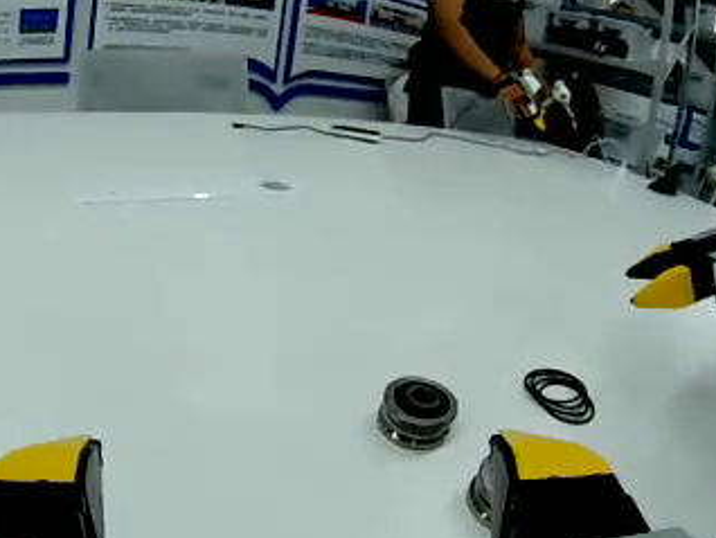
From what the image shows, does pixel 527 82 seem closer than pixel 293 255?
No

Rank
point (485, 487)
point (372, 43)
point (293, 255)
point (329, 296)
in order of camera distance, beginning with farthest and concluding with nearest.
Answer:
point (372, 43) > point (293, 255) > point (329, 296) > point (485, 487)

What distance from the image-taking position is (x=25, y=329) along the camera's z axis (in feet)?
0.814

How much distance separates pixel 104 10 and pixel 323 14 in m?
1.127

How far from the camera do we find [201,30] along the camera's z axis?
193.5cm

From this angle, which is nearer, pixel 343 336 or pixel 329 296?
pixel 343 336

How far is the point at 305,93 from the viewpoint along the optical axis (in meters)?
2.412

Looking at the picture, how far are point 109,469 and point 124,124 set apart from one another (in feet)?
2.707

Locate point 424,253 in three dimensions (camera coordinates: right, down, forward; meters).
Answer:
(0.069, -0.016, 0.490)

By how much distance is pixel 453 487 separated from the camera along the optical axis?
0.220 metres

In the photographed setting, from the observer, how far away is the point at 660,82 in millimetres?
1844

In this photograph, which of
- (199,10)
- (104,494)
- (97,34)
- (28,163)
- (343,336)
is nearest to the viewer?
(104,494)

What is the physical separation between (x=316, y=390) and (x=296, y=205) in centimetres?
32.4

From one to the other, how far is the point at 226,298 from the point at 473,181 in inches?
24.42

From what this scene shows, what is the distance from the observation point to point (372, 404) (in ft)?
0.884

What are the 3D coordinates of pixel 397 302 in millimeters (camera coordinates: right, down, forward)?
(32, 27, 385)

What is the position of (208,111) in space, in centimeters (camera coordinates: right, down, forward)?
(-36.4, -38.7, 108.6)

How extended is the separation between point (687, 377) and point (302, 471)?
0.339 metres

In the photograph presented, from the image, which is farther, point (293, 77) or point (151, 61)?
point (293, 77)

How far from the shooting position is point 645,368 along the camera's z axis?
34.6 centimetres

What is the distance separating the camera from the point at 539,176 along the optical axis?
3.405 ft

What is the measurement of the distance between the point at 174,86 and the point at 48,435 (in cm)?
101.7

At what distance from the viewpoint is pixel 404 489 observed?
0.214m
